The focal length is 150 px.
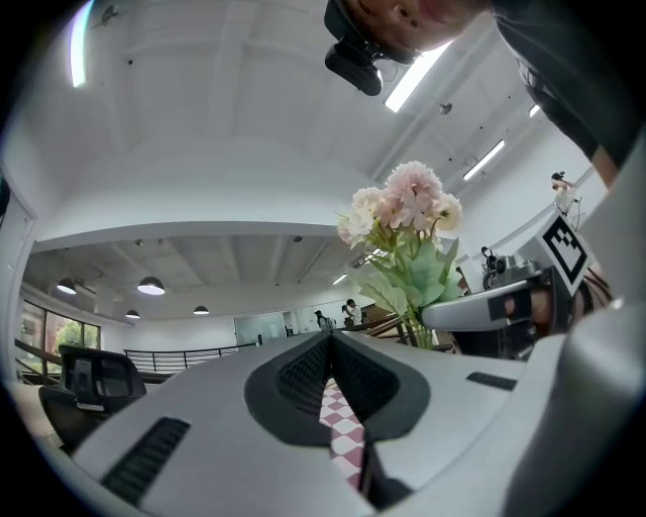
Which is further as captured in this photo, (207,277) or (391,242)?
(207,277)

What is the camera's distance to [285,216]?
57.76 inches

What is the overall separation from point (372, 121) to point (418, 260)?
2889mm

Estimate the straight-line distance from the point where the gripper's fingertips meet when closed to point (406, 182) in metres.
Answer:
0.14

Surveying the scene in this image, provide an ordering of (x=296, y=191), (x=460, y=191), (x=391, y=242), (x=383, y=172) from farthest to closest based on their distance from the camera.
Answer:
(x=460, y=191) > (x=383, y=172) > (x=296, y=191) > (x=391, y=242)

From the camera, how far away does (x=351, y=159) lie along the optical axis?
8.081 feet

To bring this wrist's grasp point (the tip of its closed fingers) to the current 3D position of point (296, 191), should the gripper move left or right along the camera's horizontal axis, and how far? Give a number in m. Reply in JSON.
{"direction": "left", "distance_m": 0.346}

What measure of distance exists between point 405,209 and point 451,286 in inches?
3.66

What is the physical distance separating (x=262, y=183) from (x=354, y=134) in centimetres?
175.4

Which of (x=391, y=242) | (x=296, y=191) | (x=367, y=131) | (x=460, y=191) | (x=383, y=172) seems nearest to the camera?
(x=391, y=242)

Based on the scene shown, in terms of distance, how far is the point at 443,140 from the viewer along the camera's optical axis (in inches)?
80.45

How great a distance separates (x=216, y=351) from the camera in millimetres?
3791

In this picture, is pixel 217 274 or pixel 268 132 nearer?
pixel 268 132

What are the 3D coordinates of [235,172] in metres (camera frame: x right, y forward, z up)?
(-1.026, 1.477, 0.994)

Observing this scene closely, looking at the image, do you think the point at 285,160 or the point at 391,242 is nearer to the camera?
the point at 391,242

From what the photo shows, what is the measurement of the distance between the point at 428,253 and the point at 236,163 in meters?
2.18

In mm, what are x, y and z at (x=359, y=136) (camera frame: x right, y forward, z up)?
(590, 2113, 2027)

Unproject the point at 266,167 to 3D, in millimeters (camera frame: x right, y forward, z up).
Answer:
(-738, 1717, 1169)

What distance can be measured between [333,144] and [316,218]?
5.096 feet

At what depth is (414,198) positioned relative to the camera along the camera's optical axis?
0.13 metres

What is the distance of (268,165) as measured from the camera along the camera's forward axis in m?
1.75

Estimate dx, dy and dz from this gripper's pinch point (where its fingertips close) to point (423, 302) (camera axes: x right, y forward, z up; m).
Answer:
(0.085, 0.016, 0.011)

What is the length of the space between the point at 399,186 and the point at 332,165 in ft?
8.80

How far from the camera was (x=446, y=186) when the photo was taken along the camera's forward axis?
311.6 cm

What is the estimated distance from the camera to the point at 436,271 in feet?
0.42

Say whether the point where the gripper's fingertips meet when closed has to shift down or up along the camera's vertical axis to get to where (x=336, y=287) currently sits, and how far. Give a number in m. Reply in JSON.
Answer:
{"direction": "down", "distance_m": 1.104}

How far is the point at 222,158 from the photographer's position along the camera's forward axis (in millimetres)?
1492
